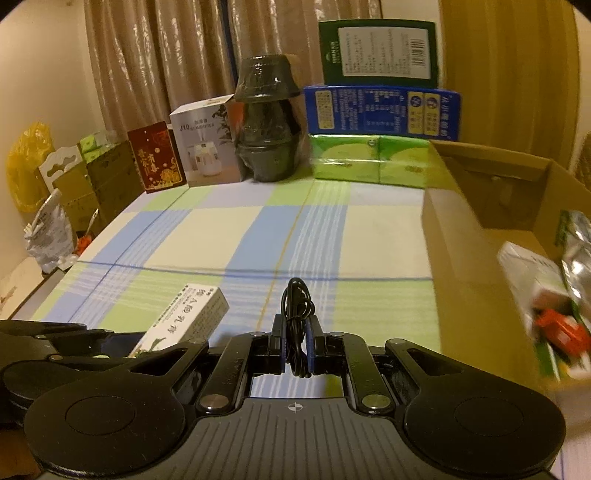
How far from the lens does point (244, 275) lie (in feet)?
1.096

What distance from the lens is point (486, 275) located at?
5.08 inches

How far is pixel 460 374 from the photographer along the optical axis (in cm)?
6.1

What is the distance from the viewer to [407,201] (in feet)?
1.396

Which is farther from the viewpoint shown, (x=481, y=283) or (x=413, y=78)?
(x=413, y=78)

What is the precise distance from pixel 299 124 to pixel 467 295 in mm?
448

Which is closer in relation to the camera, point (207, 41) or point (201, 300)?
point (201, 300)

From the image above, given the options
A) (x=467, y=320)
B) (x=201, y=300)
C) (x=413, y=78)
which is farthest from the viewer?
(x=413, y=78)

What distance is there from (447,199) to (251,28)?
1.449 m

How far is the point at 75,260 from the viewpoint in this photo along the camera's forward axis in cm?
82.0

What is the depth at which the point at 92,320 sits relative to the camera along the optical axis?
11.39 inches

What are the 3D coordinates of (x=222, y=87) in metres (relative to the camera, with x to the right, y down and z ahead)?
(-0.387, -0.908, 1.264)

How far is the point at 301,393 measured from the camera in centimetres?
20.7

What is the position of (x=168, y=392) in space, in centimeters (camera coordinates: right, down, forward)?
(-3.0, 3.3, 5.6)

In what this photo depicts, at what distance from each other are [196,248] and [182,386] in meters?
0.351

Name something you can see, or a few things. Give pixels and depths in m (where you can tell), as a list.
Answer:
- open cardboard box (461,236): 0.178 m
- coiled black cable (297,299)

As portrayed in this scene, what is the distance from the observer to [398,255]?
32.8 centimetres

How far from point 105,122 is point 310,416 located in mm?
2076
